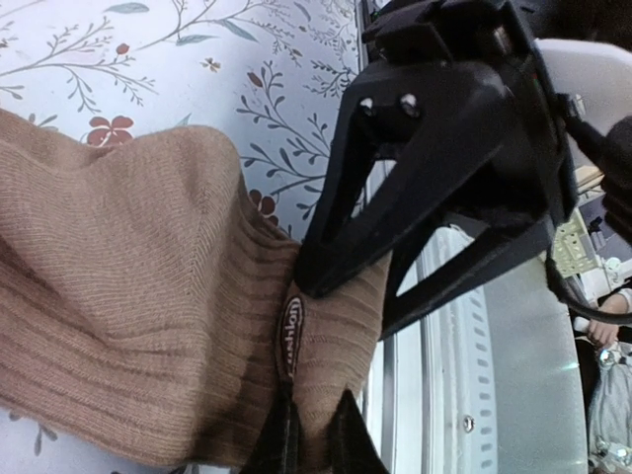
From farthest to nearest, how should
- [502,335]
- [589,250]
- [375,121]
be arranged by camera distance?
[589,250] → [502,335] → [375,121]

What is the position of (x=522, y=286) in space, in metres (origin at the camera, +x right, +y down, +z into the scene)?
(0.225, 0.058, 0.310)

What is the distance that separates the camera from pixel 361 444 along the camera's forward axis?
0.063 meters

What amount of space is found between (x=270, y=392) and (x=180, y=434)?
0.105ft

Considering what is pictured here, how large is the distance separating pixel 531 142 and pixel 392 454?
0.425ft

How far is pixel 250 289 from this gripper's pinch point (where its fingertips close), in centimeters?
4.0

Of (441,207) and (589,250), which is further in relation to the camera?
(589,250)

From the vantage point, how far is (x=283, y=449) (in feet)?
0.204

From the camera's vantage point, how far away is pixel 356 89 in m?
0.112

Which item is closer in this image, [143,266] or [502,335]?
[143,266]

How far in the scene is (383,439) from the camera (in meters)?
0.120

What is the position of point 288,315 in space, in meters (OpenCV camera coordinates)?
(-0.007, 0.024, 0.095)

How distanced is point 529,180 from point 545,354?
31.6 centimetres

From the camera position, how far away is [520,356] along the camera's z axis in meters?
0.242

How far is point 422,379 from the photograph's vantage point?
0.489 feet

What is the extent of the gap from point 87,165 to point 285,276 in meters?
0.070

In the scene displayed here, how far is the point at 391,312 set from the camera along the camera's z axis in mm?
111

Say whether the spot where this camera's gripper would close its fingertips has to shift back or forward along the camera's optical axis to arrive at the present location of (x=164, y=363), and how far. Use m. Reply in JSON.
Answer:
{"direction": "back", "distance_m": 0.027}

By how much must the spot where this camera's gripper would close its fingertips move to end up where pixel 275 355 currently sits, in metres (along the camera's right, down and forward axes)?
(-0.011, -0.016, 0.000)

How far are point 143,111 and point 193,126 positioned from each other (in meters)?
0.041

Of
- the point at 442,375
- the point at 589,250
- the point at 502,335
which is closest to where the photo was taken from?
the point at 442,375

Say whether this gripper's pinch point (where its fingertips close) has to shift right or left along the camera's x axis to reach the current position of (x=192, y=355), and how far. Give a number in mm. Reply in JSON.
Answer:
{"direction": "left", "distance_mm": 28}

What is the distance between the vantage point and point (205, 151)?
8.8 centimetres

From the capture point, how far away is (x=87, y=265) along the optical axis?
0.202ft

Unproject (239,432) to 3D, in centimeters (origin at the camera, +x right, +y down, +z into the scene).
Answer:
(-2.1, 5.6, 8.2)

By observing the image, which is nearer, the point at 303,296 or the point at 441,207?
the point at 303,296

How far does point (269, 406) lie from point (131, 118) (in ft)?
0.356
